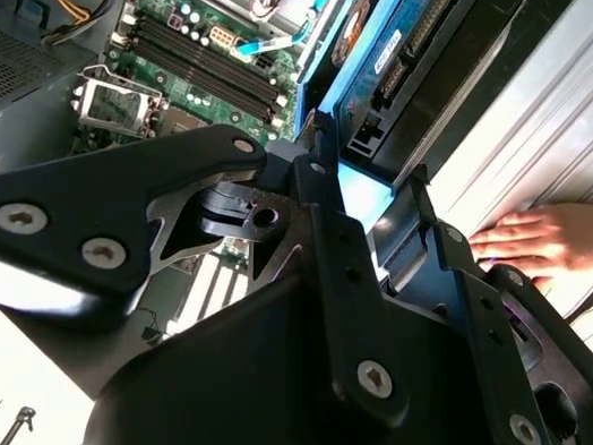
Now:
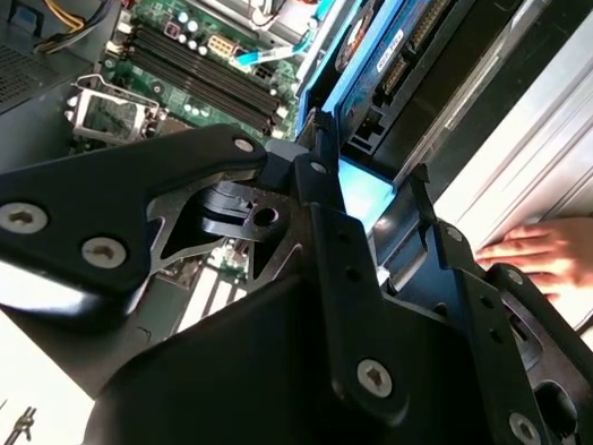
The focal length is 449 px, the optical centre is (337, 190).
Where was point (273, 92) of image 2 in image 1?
[272, 81]
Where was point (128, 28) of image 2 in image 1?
[132, 20]
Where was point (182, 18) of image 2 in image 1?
[185, 10]
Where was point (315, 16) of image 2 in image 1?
[313, 7]
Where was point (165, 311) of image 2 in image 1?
[168, 296]
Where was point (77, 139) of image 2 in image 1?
[82, 129]
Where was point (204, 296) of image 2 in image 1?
[204, 285]
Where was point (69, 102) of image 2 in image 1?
[75, 91]
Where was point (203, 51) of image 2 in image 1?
[205, 42]
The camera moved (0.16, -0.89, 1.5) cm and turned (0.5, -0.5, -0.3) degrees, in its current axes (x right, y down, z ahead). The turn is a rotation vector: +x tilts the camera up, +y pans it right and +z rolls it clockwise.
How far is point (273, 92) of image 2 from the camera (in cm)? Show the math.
Same point in image 1: (272, 81)
Lens distortion: small
With the camera's turn undone = (272, 81) rotated by (-0.5, 0.5, 0.3) degrees = (277, 85)
Shift in y = 85 - 92 = -7 px, too small to triangulate
Depth by eye ≈ 38.5 cm
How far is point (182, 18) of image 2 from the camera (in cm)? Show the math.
Same point in image 1: (185, 10)
Lens distortion: small
With the camera's turn undone = (185, 10) rotated by (-0.5, 0.5, 0.3) degrees = (191, 14)
Shift in x = 191 - 182 = 9 px, too small to triangulate
Depth by eye ≈ 35.7 cm
